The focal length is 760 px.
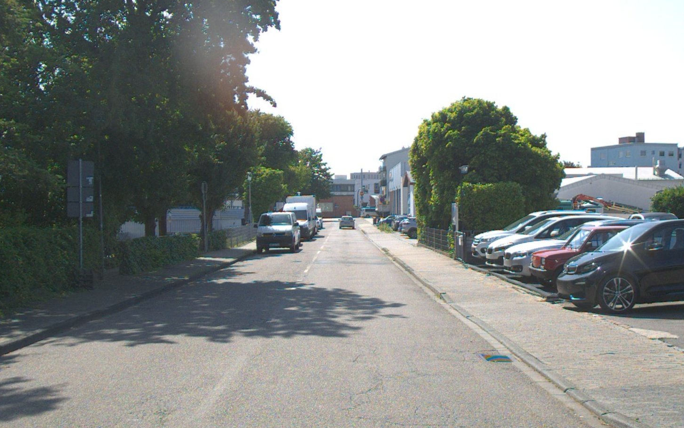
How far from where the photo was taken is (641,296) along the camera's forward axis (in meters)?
13.2

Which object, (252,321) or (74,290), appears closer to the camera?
(252,321)

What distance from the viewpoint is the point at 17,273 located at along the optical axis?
14919 millimetres

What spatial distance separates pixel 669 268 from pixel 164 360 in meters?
8.95

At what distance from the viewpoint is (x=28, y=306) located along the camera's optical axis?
14813mm

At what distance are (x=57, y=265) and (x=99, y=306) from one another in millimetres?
3137

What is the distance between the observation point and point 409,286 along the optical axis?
19047 mm

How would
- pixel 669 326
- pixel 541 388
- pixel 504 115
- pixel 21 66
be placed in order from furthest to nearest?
pixel 504 115, pixel 21 66, pixel 669 326, pixel 541 388

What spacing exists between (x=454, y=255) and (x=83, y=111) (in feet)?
49.8

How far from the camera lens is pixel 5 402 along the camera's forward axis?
23.3ft

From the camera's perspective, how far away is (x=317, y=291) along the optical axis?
57.1 ft

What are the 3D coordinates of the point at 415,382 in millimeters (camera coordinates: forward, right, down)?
(7626, 747, 1619)

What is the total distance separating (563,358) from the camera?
28.8 feet

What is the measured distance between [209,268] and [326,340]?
16.2 metres

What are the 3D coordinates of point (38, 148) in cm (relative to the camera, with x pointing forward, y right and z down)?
(1904, -746, -154)

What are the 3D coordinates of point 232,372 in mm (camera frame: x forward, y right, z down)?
(8130, -1166, 1615)

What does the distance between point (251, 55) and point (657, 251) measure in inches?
528

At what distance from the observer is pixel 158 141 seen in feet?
72.0

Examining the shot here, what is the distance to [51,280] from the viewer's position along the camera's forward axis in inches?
675

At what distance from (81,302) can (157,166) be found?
8.47 meters

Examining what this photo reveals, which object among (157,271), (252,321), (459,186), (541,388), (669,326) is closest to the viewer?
(541,388)

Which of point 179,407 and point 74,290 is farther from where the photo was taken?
point 74,290

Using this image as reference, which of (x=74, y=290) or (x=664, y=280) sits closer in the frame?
(x=664, y=280)
